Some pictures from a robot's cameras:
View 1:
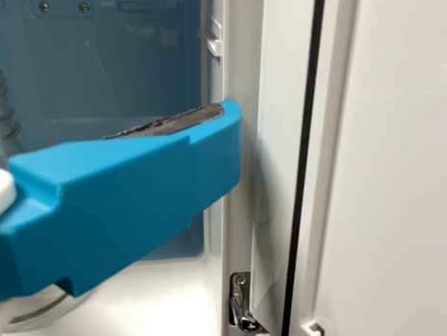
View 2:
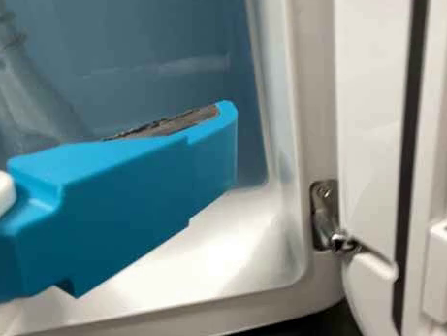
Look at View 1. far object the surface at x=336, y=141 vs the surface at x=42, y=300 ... The surface at x=42, y=300
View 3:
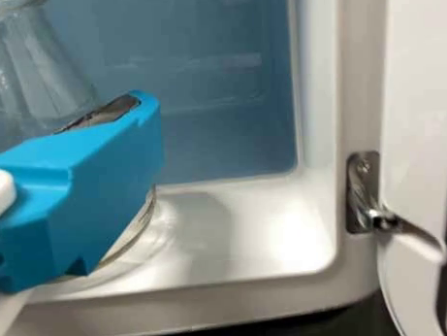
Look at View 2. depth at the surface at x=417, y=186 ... 11.7 centimeters
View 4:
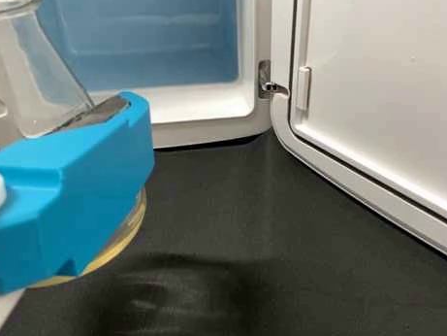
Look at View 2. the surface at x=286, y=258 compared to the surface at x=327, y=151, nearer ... The surface at x=327, y=151
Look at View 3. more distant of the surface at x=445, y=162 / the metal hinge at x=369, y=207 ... The metal hinge at x=369, y=207
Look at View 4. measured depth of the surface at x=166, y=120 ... 38.3 centimeters
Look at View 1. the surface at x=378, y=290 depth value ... 14.1 centimeters
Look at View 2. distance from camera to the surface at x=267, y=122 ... 21.5 centimeters
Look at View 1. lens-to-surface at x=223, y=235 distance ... 20.4 centimeters
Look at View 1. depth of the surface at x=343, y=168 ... 14.4 centimeters
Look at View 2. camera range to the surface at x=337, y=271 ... 18.1 centimeters
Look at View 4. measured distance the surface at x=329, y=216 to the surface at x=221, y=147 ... 13.3 centimeters
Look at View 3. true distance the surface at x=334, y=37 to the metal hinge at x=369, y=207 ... 5.7 centimeters
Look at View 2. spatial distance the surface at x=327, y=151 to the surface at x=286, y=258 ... 6.4 centimeters
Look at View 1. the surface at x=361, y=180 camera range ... 13.8 centimeters
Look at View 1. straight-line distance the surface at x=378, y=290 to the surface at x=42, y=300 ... 20.4 centimeters
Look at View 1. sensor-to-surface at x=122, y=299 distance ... 26.8 centimeters
